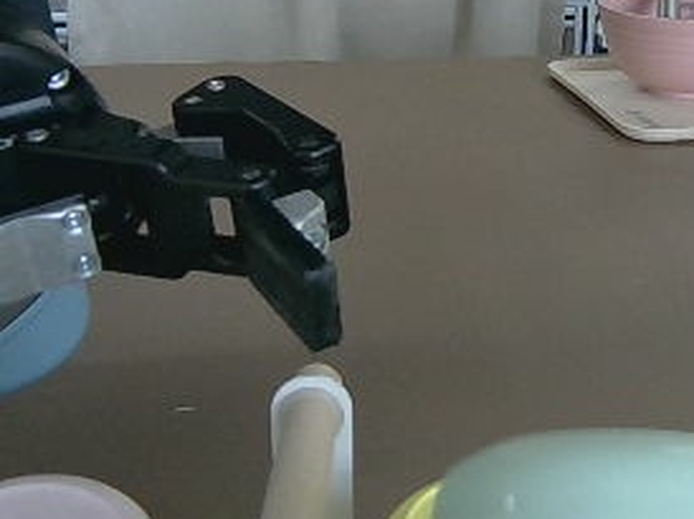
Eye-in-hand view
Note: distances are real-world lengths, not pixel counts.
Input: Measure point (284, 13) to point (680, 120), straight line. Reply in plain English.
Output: 95.5 centimetres
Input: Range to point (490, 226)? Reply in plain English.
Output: Maybe 89.5 centimetres.
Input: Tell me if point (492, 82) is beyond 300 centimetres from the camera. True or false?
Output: False.
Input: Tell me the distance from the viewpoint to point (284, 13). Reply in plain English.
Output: It's 194.7 centimetres away.
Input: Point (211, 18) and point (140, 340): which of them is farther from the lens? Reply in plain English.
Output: Point (211, 18) is deeper.
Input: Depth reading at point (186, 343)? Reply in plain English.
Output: 72.8 centimetres from the camera.
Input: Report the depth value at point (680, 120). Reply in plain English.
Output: Point (680, 120) sits about 113.9 centimetres away.
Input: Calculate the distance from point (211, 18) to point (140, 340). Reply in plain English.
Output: approx 128.9 centimetres
